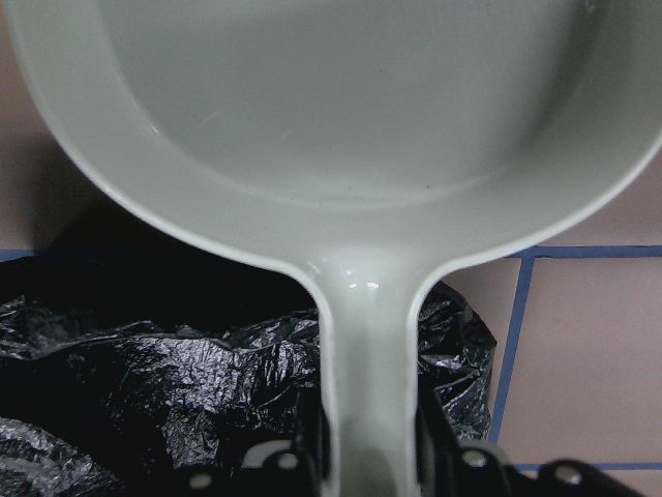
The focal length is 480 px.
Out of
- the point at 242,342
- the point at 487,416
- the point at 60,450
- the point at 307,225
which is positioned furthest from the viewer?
the point at 60,450

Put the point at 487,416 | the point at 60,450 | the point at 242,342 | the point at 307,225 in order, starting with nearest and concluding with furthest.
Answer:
1. the point at 307,225
2. the point at 242,342
3. the point at 487,416
4. the point at 60,450

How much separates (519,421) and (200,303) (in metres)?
0.324

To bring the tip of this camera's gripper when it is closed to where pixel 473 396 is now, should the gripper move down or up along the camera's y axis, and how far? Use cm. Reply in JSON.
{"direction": "down", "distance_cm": 2.9}

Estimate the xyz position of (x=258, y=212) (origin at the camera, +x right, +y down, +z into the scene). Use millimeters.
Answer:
(-29, -14, 183)

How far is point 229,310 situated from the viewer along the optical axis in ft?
0.868

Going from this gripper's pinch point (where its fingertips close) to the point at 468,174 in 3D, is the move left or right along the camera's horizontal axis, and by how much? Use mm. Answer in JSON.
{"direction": "right", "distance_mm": 44}

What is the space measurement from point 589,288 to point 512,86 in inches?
9.62

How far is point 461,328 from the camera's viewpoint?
0.268 metres

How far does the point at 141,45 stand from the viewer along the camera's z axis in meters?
0.184

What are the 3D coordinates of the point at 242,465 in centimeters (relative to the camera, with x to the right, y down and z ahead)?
(-2.2, 5.2, 11.4)

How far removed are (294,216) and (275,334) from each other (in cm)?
9.6

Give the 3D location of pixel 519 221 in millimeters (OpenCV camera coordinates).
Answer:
(62, -9, 161)

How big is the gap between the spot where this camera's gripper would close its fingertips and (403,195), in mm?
91

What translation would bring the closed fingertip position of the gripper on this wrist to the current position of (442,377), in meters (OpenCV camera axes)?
(0.049, 0.014, 0.109)

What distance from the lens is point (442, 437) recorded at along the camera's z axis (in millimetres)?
127

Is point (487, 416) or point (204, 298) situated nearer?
point (204, 298)

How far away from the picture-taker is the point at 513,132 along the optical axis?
7.73 inches

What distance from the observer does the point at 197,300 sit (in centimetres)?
27.3

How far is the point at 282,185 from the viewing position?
201 mm

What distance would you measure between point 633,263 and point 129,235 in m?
0.386

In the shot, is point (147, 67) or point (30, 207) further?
point (30, 207)

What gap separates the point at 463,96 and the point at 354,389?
0.415 ft

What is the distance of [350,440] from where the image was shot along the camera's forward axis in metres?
0.143

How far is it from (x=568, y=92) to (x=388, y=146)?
0.241ft

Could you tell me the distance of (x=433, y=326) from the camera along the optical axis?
26.8cm

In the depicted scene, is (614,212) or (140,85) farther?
(614,212)
